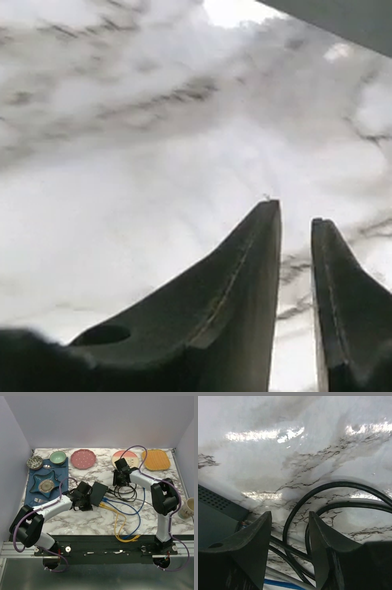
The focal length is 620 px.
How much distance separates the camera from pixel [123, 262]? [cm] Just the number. 19.7
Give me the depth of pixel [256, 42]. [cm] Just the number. 16.7
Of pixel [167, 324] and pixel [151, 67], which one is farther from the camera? pixel [151, 67]
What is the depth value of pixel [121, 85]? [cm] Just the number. 16.6
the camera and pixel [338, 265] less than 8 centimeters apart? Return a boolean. false
